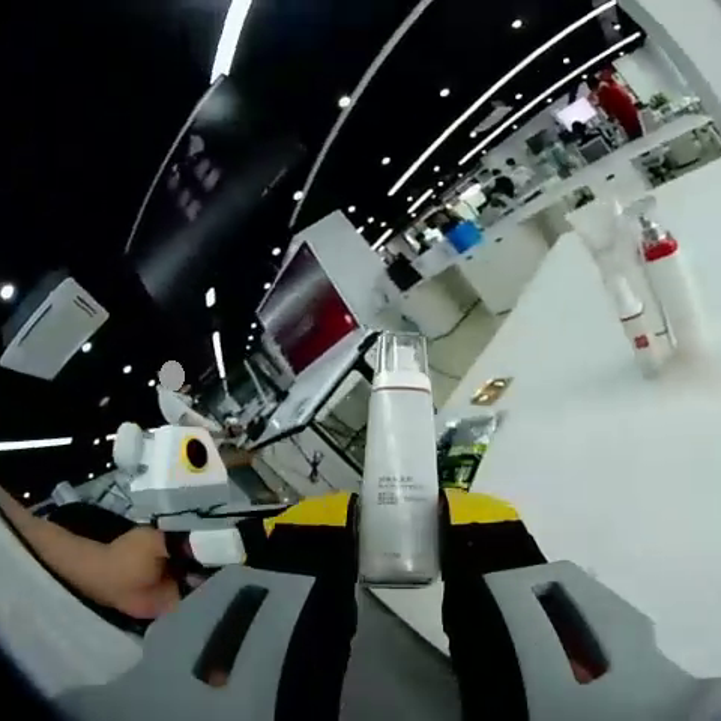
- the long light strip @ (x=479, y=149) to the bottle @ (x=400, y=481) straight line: 583.2 cm
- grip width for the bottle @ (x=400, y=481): 2.6 cm
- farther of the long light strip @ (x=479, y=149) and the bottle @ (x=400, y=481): The long light strip
